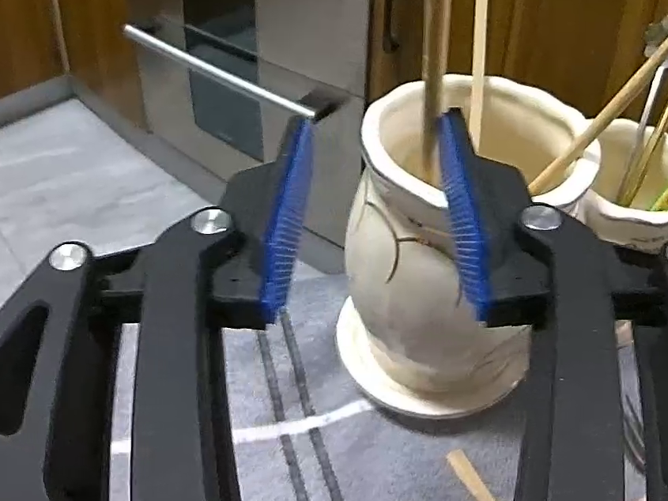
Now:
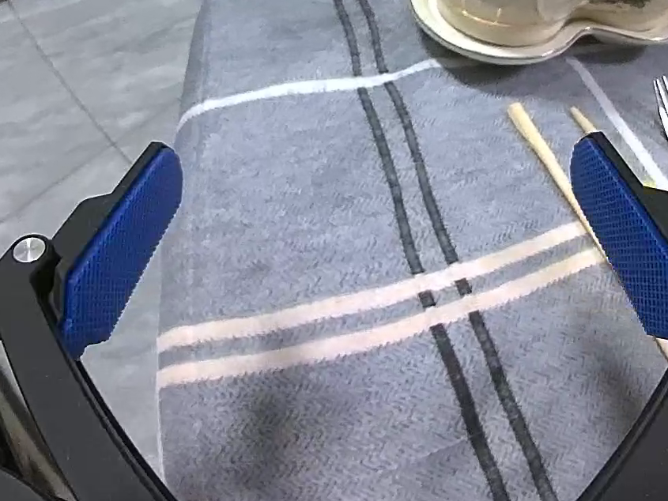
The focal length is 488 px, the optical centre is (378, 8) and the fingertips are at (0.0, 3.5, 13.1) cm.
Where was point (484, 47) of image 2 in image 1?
[418, 403]
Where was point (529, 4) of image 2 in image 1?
[467, 374]
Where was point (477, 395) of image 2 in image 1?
out of view
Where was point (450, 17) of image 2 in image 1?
[381, 362]
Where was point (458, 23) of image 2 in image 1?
[388, 370]
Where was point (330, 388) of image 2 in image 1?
out of view
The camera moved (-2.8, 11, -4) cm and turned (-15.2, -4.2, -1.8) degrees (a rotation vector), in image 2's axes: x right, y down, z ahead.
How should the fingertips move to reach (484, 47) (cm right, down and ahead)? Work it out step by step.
Same point in image 1: (418, 403)
Lens distortion: too large to triangulate
Depth ≈ 24.7 cm
Right of the camera = (x - centre x) * depth / focal length = (484 - 378) * 24.7 / 488 = 5.4 cm
Down from the camera = (y - centre y) * depth / focal length = (47 - 8) * 24.7 / 488 = 2.0 cm
From the fingertips = (right, down, depth) - fingertips = (5.4, 2.0, 24.7) - (0.0, 3.5, 13.1) = (5.4, -1.5, 11.6) cm
If I closed now, would that point be between the fingertips? no
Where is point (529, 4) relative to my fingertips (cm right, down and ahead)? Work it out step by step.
Same point in image 1: (467, 374)
Lens distortion: too large to triangulate
Depth ≈ 23.1 cm
Right of the camera ≈ 7.4 cm
Down from the camera ≈ -0.2 cm
From the fingertips = (right, down, depth) - fingertips = (7.4, -0.2, 23.1) - (0.0, 3.5, 13.1) = (7.4, -3.7, 10.0) cm
If I closed now, would that point be between the fingertips? no
